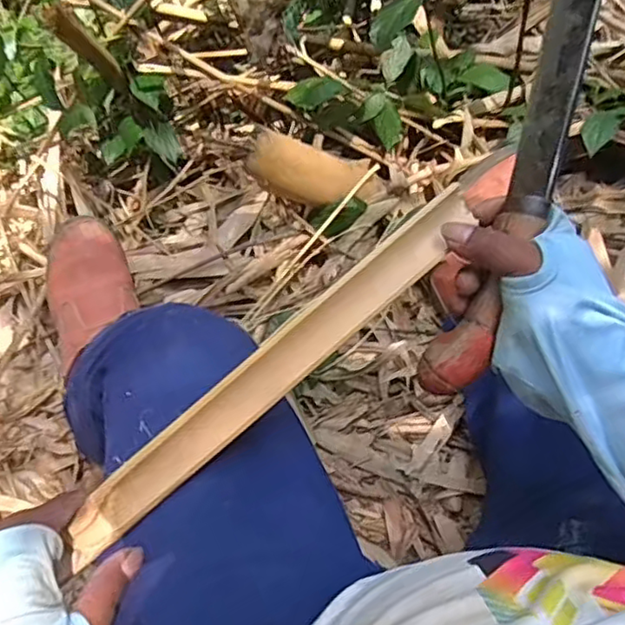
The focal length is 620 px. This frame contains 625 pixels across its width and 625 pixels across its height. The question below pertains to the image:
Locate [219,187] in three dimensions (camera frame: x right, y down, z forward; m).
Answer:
(-0.165, -0.220, 1.096)

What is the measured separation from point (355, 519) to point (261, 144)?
0.473 m

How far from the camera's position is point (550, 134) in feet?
1.307

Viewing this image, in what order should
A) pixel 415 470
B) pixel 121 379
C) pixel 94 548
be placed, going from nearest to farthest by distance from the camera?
pixel 94 548 → pixel 121 379 → pixel 415 470

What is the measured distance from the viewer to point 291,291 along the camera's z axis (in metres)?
0.949

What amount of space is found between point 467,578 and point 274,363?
6.69 inches

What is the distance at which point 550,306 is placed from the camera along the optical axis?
35.2 centimetres

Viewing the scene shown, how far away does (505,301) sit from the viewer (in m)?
0.374

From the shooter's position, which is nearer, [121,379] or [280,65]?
[121,379]

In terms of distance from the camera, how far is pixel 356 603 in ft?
1.172

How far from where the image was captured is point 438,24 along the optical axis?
1047mm

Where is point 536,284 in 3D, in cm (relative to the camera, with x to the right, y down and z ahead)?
(12.8, -1.6, 35.5)

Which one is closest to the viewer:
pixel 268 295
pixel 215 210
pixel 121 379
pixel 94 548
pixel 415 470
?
pixel 94 548

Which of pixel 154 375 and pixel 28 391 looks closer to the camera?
pixel 154 375

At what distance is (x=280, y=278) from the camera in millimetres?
918

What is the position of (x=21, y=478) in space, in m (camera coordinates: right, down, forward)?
(-0.373, 0.213, 0.796)

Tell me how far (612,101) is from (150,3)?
0.772m

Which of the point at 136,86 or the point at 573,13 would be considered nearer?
the point at 573,13

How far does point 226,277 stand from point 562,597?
0.702 metres

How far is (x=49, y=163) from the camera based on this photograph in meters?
1.110

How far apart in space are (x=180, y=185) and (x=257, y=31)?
49.7 centimetres

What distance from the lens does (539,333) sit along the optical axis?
35.6cm

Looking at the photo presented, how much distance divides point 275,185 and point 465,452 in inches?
16.60
